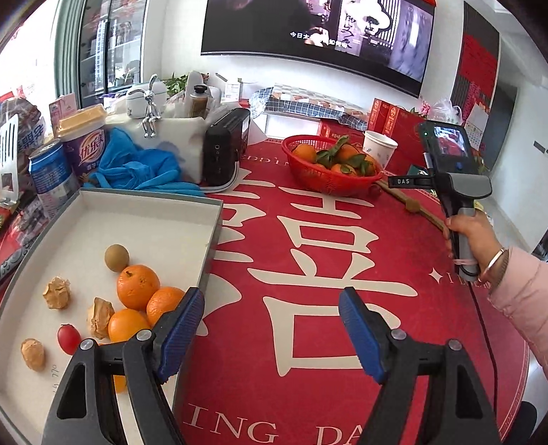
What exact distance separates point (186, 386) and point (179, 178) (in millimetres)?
240

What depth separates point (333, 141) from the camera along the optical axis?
39.4 centimetres

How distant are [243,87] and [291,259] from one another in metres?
1.784

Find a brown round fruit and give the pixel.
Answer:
[117, 258]

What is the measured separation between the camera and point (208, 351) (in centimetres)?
13.5

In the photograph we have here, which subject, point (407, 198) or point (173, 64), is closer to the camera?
point (407, 198)

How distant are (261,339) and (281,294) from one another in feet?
0.153

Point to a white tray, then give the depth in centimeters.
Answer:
(212, 237), 18.3 centimeters

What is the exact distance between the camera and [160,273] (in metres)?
0.176

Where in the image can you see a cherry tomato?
[68,338]

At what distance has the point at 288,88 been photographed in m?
1.497

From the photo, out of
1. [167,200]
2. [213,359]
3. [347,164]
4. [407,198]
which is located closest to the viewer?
[213,359]

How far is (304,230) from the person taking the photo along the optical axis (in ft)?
0.833

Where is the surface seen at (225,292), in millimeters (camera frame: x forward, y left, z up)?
(178, 42, -61)

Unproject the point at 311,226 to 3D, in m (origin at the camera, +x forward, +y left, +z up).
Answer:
(0.262, -0.045, -0.004)

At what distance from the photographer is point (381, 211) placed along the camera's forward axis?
12.42 inches

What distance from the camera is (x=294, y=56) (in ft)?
4.403

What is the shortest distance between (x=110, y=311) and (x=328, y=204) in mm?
288

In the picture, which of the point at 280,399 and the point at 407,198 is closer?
the point at 280,399

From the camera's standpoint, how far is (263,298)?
178mm
